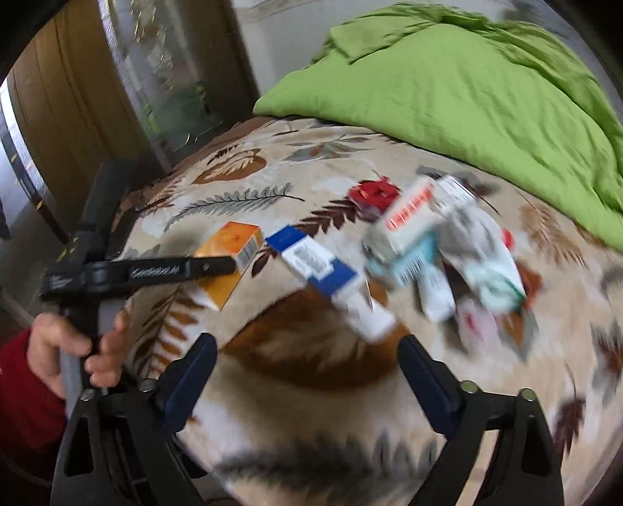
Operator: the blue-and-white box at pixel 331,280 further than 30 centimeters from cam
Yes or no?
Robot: no
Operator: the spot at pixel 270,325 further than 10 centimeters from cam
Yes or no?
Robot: yes
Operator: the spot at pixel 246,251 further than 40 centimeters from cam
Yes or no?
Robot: no
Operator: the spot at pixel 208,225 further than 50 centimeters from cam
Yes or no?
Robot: no
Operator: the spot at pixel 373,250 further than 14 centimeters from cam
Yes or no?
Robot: yes
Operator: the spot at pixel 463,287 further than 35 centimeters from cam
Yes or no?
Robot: no
